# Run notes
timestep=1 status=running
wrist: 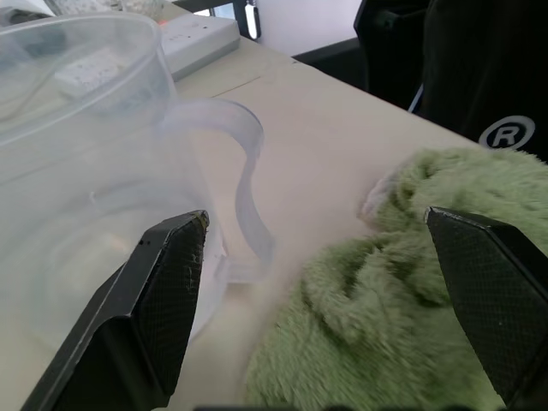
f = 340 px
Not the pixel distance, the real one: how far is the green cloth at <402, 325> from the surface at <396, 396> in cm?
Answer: 1.9 cm
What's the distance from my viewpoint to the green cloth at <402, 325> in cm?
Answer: 9.8 cm
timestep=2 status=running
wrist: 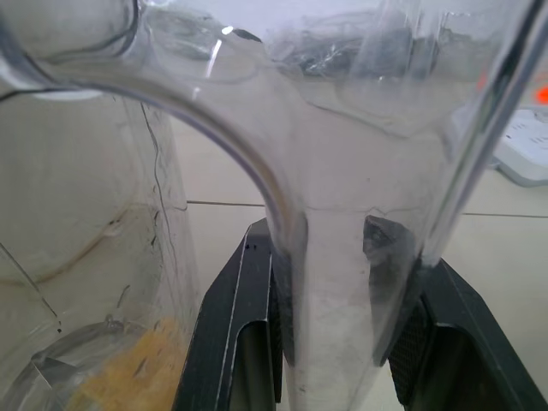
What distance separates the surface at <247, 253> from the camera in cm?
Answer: 7.2 cm
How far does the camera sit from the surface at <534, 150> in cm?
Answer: 30.2 cm
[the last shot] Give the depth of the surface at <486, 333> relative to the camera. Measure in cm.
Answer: 6.3 cm
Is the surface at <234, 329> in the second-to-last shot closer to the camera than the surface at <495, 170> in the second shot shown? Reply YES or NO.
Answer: YES
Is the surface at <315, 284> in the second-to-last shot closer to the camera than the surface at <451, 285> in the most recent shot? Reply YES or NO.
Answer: NO
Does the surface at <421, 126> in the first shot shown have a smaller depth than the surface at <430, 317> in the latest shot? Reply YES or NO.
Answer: NO
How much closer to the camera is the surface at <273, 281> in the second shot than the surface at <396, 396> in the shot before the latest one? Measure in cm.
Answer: 2.7 cm
